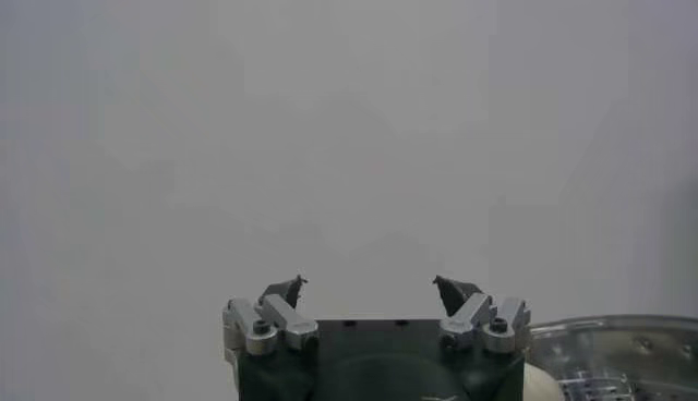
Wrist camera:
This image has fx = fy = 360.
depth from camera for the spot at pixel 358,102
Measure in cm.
72.1
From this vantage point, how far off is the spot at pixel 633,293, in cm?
73.5
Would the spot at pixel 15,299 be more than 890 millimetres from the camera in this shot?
No.
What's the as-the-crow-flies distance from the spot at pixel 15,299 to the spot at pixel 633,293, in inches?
46.4
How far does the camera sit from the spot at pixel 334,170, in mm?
709
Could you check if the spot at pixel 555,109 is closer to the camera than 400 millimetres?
No.
